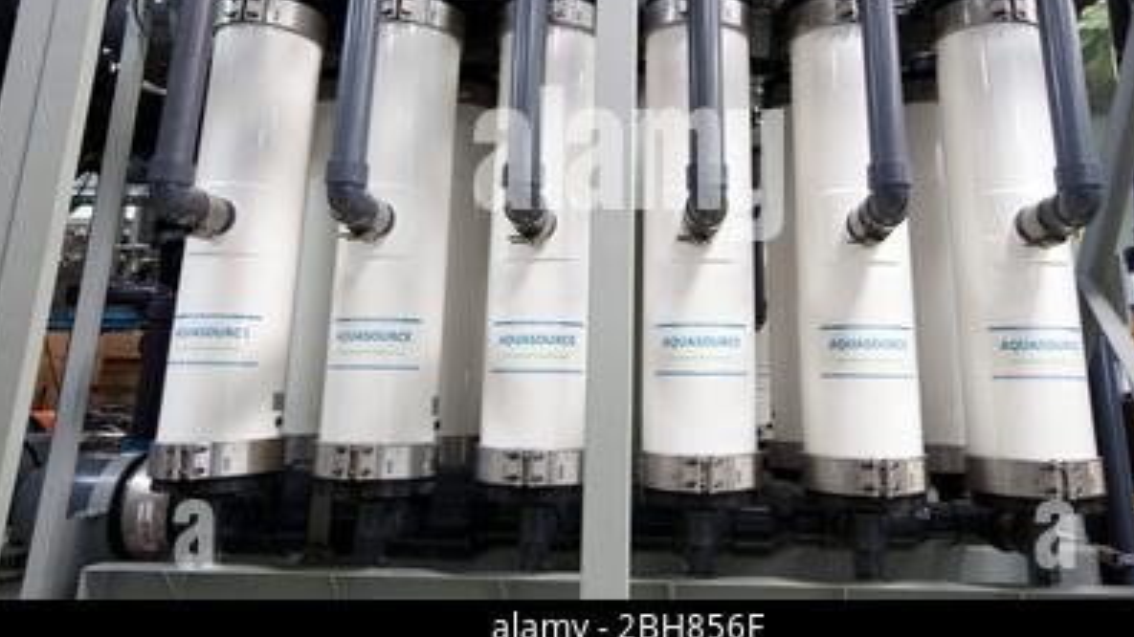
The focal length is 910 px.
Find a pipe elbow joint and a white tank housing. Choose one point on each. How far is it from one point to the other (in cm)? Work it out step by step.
Pipe elbow joint: at (1057, 216), depth ≈ 218.6 cm
White tank housing: at (1006, 268), depth ≈ 232.6 cm
Difference in the image plane ≈ 15.0 cm
Depth difference = 232.6 - 218.6 = 14.0 cm
Straight-line distance = √(difference in the image plane² + depth difference²) = √(15.0² + 14.0²) = 20.5 cm
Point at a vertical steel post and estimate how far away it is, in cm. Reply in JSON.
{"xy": [615, 233], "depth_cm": 204.0}
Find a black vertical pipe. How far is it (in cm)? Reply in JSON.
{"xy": [1055, 44], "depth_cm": 219.9}
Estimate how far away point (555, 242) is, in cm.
233.9
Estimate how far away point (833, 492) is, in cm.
224.4
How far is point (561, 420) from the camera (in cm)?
226.5
